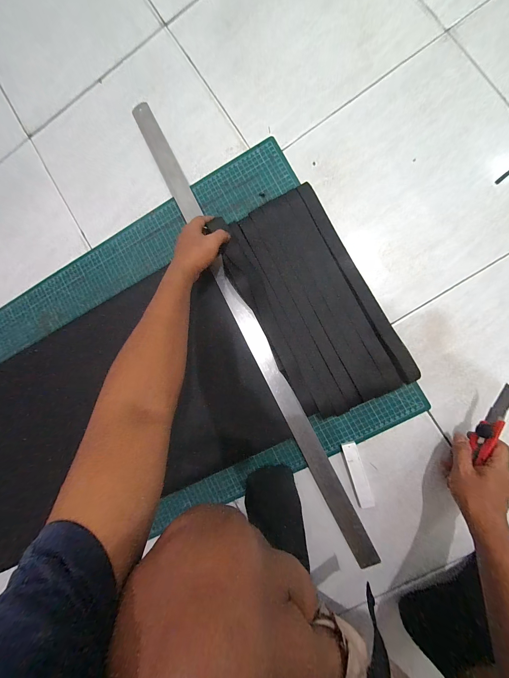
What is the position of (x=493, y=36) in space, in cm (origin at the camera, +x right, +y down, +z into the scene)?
(41.7, -52.8, 43.1)

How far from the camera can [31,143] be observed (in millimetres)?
565

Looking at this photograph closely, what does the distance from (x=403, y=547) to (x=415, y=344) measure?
14.13 inches

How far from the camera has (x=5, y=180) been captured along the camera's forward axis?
56.5 cm

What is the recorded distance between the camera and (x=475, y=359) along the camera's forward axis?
42.6 cm

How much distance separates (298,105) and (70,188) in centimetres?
52.1

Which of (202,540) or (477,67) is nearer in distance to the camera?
(202,540)

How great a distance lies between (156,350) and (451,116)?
63.7 cm

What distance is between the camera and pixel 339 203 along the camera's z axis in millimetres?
468

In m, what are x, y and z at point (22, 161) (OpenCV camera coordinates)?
(-0.531, -0.405, 0.563)

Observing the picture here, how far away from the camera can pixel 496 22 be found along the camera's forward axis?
429 mm

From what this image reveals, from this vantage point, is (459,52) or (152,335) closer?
(152,335)

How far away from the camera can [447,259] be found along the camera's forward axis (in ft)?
1.44

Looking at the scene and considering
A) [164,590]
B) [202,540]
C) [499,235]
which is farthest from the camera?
[499,235]

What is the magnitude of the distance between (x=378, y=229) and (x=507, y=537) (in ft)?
1.61

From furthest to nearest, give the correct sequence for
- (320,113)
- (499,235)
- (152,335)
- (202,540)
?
(320,113)
(499,235)
(152,335)
(202,540)

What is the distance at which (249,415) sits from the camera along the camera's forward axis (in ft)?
1.61

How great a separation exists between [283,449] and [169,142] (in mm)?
667

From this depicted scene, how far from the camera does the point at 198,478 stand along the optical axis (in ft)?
1.56

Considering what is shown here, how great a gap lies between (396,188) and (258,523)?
67.1cm

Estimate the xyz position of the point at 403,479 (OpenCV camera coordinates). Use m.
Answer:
(0.264, 0.250, 0.437)

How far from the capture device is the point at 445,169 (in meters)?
0.44

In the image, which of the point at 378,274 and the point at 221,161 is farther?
the point at 221,161
